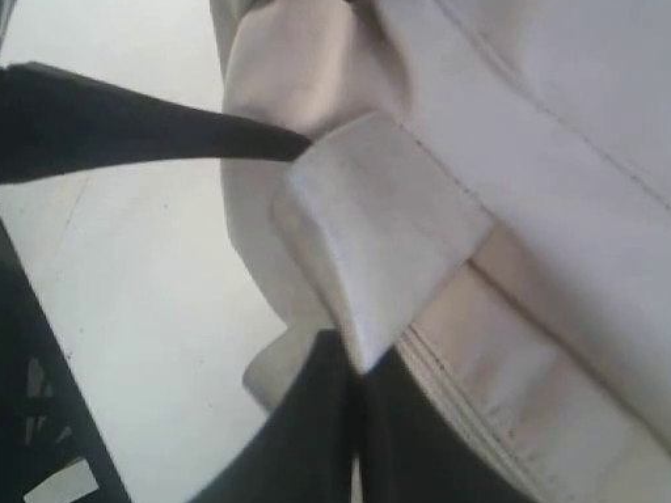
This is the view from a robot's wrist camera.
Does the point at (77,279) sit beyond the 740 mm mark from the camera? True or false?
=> False.
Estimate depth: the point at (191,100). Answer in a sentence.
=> The distance between the lens and the point at (191,100) is 349 mm.
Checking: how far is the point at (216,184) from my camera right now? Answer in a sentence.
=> From the look of it, the point at (216,184) is 332 mm from the camera.
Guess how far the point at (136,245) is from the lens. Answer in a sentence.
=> The camera is separated from the point at (136,245) by 340 mm.
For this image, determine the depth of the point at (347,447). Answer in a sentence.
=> From where the picture was taken, the point at (347,447) is about 93 mm away.
